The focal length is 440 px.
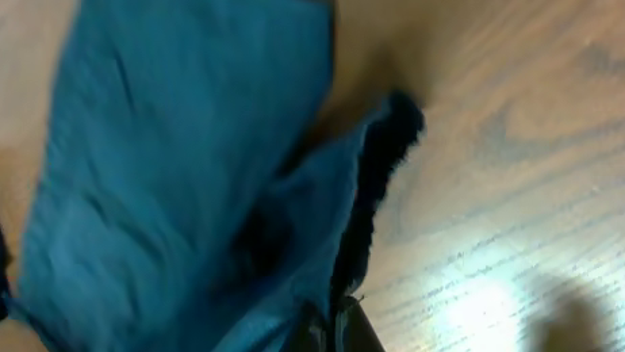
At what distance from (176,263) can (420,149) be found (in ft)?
0.875

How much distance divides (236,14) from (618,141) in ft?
0.957

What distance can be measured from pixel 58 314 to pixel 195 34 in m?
0.388

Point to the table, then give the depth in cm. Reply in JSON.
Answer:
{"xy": [576, 91], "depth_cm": 25.9}

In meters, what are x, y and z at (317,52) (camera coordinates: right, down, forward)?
(0.004, -0.094, 0.334)

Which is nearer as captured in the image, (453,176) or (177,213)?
(453,176)

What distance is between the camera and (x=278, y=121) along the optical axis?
359 mm

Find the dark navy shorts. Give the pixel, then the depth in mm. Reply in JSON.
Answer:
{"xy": [171, 173], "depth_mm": 425}

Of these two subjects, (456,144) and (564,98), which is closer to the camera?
(564,98)

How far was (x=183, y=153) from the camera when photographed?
0.413 metres

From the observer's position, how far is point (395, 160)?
1.040 feet

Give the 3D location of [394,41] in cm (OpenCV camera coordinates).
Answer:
(5.8, -9.5, 30.6)

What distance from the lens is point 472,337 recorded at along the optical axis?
31.3 cm

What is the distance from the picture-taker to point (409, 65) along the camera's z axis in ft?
0.996

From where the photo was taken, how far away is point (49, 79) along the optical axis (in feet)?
1.593

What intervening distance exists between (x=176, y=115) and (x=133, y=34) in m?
0.090

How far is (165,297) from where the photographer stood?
1.476 feet

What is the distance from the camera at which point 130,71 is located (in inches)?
16.81

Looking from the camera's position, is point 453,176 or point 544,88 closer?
point 544,88
